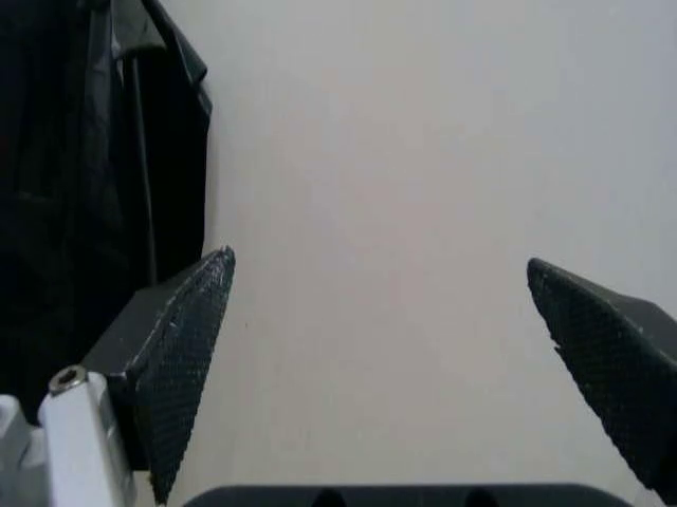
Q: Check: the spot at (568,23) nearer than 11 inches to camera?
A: no
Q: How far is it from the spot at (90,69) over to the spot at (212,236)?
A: 7.5 inches
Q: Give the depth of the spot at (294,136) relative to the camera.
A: 18.0 inches
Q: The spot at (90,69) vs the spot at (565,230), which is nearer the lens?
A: the spot at (90,69)
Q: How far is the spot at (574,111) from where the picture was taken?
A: 19.0 inches
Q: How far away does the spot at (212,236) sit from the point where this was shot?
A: 18.0 inches
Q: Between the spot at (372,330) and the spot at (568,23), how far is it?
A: 16.4 inches
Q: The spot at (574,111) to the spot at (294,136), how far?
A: 15.5 inches
